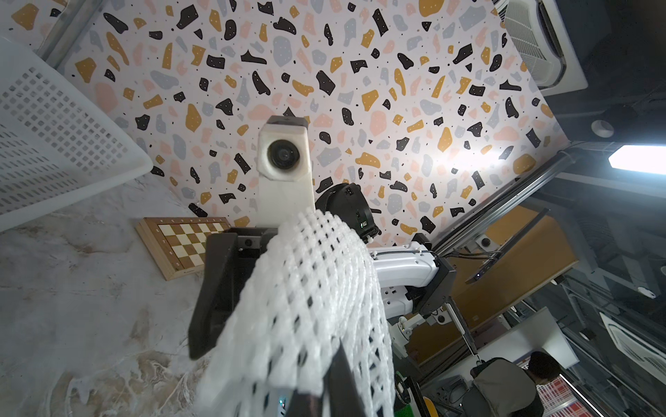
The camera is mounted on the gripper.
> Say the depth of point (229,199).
approx. 67.7 cm
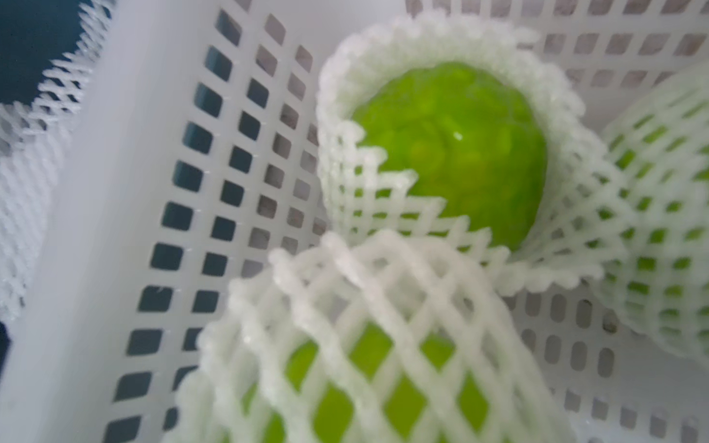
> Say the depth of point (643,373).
approx. 11.3 cm
